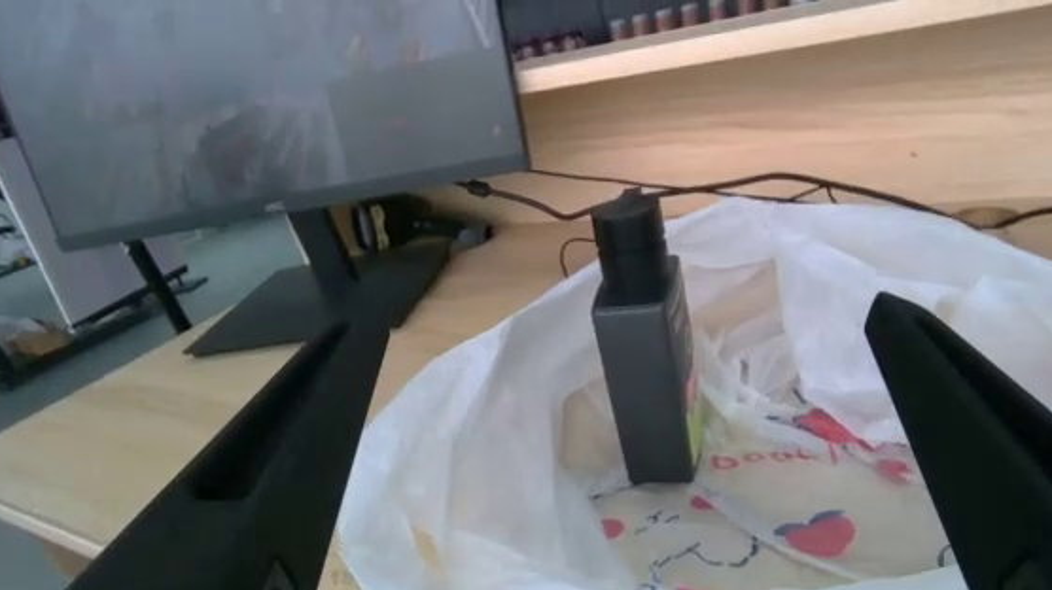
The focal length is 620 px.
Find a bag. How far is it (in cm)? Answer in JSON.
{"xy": [509, 549], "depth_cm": 27.1}
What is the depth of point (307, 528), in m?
0.09
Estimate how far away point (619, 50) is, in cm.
50.1
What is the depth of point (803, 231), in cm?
35.2
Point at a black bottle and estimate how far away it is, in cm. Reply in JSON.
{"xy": [640, 312], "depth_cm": 26.2}
